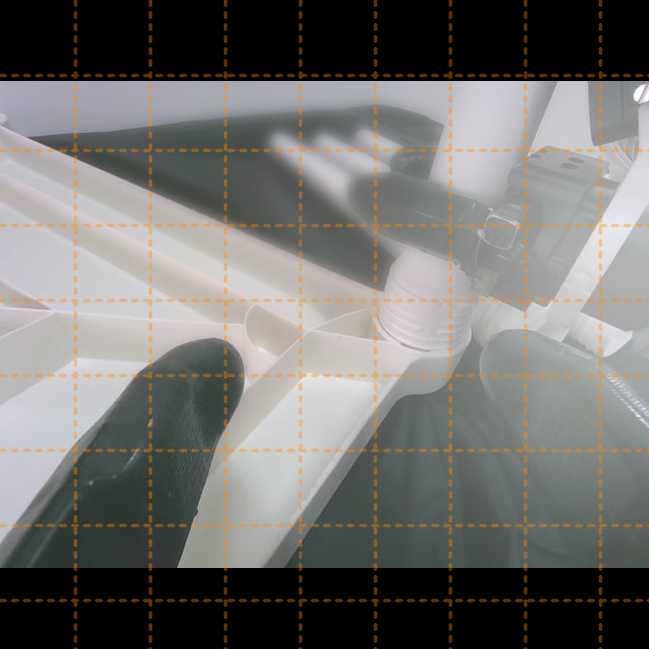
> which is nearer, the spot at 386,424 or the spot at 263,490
the spot at 263,490
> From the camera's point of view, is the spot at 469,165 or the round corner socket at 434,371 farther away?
the round corner socket at 434,371
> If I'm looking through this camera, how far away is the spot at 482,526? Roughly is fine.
17 centimeters
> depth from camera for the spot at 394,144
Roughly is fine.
48 centimeters
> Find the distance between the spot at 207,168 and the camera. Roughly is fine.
42 centimeters
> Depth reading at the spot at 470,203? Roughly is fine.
16 centimeters
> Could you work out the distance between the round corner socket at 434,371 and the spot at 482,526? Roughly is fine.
7 centimeters
